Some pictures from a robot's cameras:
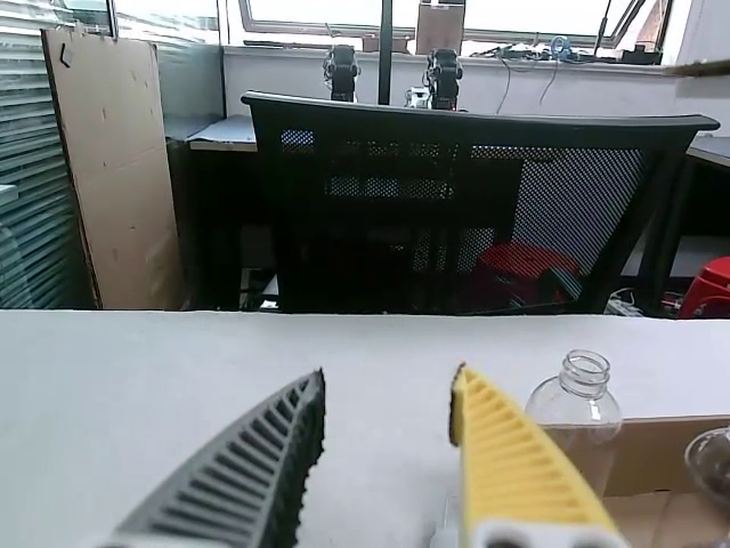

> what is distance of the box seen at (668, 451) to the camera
approximately 28.2 centimeters
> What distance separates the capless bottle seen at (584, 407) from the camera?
approximately 21.7 centimeters
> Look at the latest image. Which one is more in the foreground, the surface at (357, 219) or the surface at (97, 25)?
the surface at (357, 219)
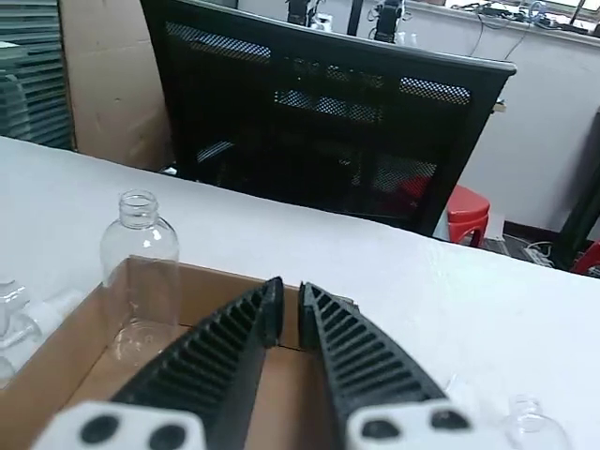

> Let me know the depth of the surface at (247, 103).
approximately 57.4 centimeters
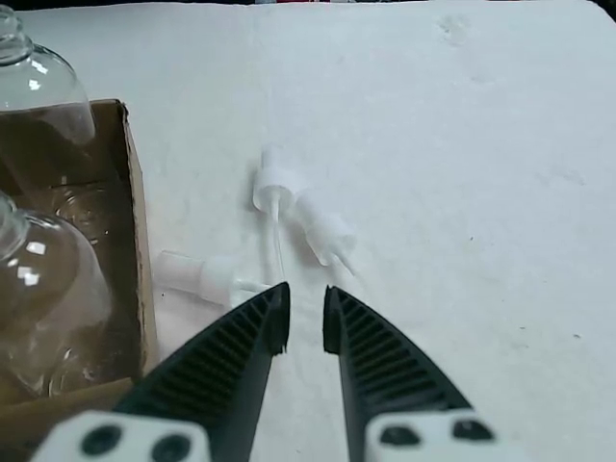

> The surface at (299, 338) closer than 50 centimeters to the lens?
yep
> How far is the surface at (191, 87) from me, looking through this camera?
approximately 32.7 centimeters
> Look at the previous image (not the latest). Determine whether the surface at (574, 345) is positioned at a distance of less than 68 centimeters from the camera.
yep
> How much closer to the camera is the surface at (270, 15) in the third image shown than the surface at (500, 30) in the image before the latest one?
137.7 centimeters
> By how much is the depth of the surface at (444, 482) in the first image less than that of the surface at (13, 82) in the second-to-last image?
65.5 centimeters
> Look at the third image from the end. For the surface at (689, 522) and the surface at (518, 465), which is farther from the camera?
the surface at (689, 522)
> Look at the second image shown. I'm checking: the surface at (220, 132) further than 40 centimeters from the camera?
yep
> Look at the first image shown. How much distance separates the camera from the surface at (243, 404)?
approximately 35.9 centimeters
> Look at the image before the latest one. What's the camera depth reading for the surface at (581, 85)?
approximately 181.6 centimeters
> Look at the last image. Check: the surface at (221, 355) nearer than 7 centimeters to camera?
nope
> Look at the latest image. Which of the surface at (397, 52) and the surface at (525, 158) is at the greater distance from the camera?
the surface at (397, 52)
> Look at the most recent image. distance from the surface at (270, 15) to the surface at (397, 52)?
approximately 12.1 centimeters
